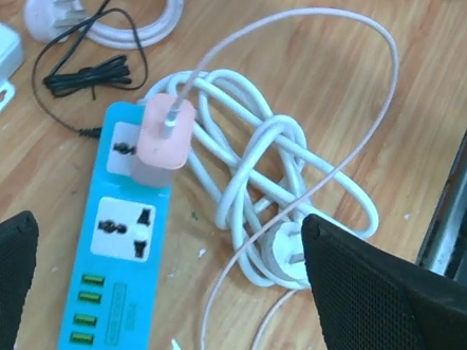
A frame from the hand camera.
With y measured upward from the image's bottom edge, is the y of the pink plug greater than the y of the blue USB socket block at (106, 323)? yes
If objects in the photo were listed from top to bottom, which of the blue USB socket block at (106, 323) or the pink plug would come later? the blue USB socket block
Would cropping away the right half of this picture keep the blue USB socket block at (106, 323) in view? yes
